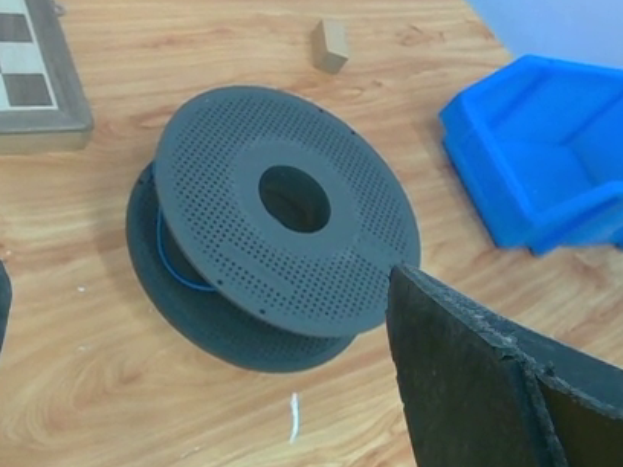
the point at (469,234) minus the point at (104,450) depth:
26.9 centimetres
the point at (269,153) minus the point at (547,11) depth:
-45.6 centimetres
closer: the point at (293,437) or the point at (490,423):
The point at (490,423)
